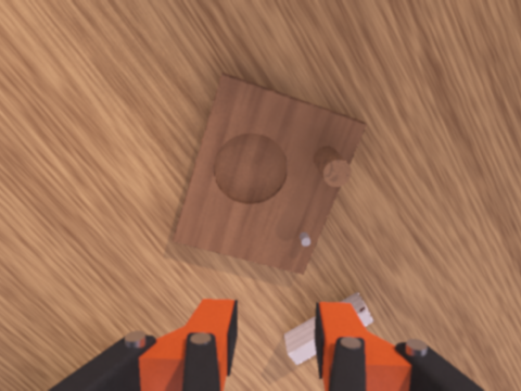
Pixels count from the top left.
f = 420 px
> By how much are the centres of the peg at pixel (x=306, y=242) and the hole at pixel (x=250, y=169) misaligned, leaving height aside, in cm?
4.6 cm
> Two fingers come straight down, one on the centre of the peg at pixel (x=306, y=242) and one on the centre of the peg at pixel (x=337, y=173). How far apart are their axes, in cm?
4.3 cm
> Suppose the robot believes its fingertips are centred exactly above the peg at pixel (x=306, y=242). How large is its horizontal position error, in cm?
3.2 cm
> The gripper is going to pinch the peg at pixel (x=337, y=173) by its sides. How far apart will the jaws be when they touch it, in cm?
1.2 cm
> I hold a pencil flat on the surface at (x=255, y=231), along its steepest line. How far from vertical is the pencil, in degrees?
90°
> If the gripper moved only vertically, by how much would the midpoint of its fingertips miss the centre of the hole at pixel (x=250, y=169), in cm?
1.6 cm
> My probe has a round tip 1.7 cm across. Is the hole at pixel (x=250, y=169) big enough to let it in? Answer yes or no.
yes
